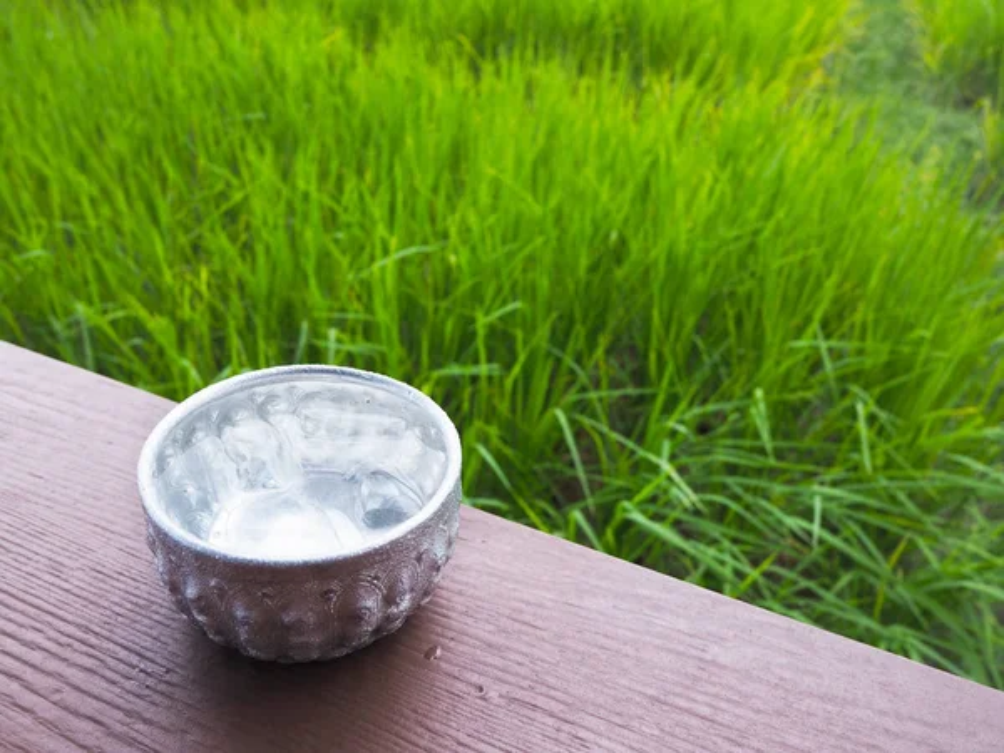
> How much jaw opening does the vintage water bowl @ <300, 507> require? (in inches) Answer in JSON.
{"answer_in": 4.6}
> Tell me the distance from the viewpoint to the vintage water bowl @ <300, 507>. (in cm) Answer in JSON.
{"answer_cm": 54.0}
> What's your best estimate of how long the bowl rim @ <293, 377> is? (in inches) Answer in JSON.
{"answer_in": 4.7}
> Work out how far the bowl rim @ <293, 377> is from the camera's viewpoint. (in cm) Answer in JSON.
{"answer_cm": 54.4}
